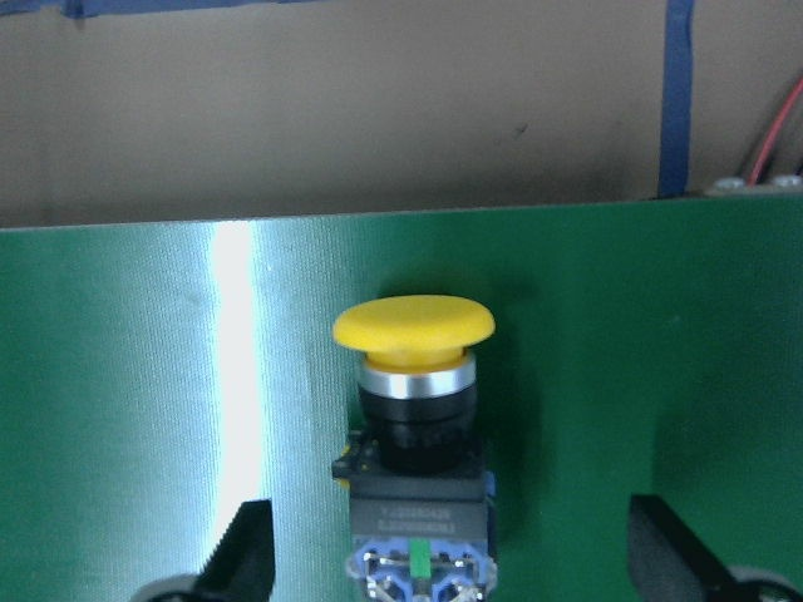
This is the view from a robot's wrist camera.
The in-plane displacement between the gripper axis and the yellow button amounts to one centimetre to the left and five centimetres up.
